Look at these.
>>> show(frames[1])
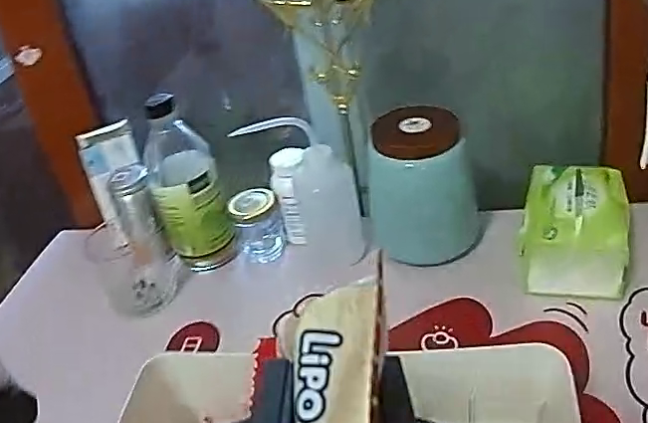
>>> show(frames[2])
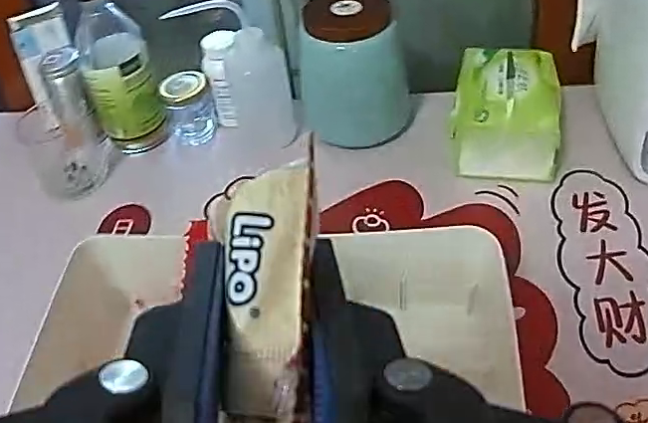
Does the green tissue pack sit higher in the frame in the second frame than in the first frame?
yes
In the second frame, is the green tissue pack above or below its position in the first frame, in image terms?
above
